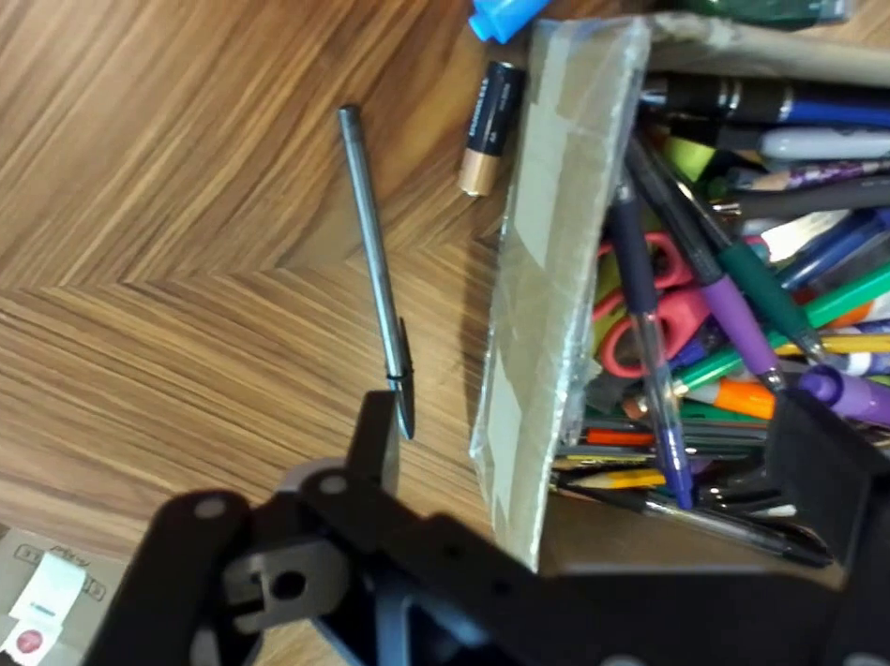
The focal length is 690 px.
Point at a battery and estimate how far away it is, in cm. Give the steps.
Location: (491, 125)
Endpoints: (473, 195), (509, 62)
Size in the image = √((509 - 473)² + (195 - 62)²) = 138 px
Physical size ≈ 5.0 cm
Depth = focal length · physical size / size in the image = 690 · 5.0 / 138 = 25.0 cm
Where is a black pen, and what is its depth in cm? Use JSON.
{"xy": [379, 267], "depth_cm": 28.4}
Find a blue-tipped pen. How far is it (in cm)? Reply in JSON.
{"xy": [654, 355], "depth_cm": 24.9}
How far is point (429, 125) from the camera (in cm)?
26.8
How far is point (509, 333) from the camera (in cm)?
25.4
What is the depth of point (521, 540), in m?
0.235
